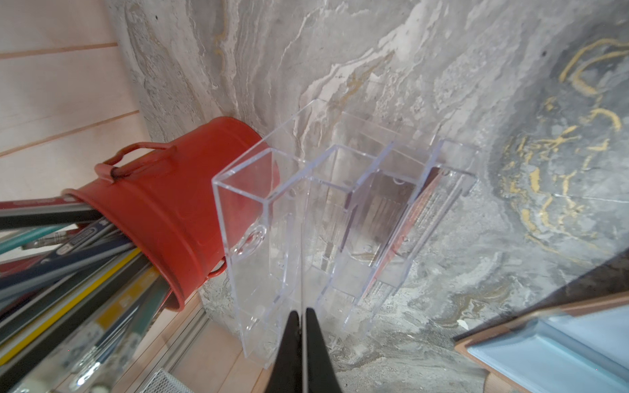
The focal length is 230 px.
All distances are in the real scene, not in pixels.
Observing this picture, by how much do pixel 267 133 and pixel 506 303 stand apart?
221 millimetres

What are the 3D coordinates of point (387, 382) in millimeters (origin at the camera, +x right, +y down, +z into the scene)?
(106, 253, 340)

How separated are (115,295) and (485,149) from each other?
19.2cm

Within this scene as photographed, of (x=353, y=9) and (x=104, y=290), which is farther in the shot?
(x=353, y=9)

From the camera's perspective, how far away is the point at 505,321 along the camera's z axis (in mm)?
190

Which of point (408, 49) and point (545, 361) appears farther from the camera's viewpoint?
point (545, 361)

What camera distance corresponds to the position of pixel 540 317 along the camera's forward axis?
0.170 metres

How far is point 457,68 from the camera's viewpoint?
0.379ft

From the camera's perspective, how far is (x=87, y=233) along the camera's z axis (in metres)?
0.096

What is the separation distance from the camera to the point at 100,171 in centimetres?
11.8

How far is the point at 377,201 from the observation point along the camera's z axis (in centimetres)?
17.6

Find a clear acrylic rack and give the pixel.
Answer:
(258, 240)

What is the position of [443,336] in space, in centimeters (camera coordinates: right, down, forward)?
(12.5, 12.8, 23.1)

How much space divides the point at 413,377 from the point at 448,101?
323mm

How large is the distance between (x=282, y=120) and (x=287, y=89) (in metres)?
0.023

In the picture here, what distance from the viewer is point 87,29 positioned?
7.91 inches

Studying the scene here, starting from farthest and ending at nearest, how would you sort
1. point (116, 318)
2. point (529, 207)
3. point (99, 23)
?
1. point (99, 23)
2. point (529, 207)
3. point (116, 318)

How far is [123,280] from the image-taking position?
97mm
